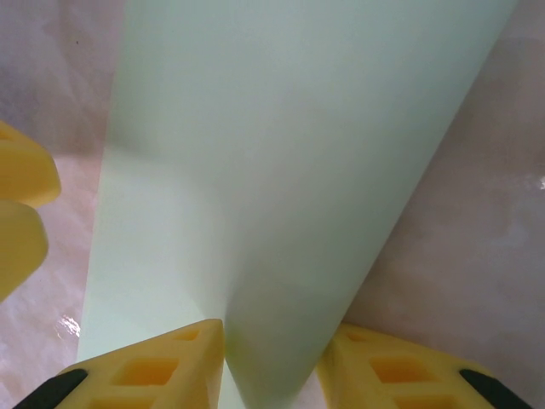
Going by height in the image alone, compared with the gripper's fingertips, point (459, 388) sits lower.
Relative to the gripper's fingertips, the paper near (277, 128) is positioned 0 centimeters right, 5 centimeters up and 1 centimeter forward.
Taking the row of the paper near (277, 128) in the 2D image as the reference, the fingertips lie below it.
